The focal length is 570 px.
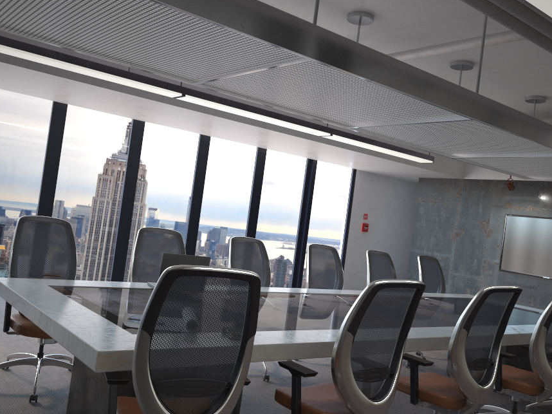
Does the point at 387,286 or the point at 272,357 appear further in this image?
the point at 272,357

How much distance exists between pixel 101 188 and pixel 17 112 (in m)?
1.51

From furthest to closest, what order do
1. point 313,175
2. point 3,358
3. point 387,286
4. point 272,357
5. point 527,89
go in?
point 313,175, point 527,89, point 3,358, point 272,357, point 387,286

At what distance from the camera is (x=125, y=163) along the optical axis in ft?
27.6

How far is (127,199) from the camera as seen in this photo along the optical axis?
8462 millimetres

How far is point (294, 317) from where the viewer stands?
3784mm

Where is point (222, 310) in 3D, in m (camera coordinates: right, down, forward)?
(-0.22, 0.42, 2.32)

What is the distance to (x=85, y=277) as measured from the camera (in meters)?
8.17

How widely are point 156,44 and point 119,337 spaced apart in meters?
1.76

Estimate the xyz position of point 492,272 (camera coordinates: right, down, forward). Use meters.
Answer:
(3.66, 1.11, 9.63)

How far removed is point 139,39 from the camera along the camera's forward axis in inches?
132

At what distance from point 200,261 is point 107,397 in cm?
136

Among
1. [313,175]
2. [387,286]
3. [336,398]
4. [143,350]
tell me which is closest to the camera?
[143,350]

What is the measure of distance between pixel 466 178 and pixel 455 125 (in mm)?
5953

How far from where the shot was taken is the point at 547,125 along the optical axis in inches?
191

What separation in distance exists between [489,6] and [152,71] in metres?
2.27

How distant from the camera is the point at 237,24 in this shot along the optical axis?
2888 mm

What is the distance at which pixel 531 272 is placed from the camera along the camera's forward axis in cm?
896

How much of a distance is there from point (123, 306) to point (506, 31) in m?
3.78

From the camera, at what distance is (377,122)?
4917 mm

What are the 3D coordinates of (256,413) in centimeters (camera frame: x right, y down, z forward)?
(-14, 145, 404)

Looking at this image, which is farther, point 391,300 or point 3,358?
point 3,358

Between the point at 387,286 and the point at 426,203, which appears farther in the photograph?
the point at 426,203
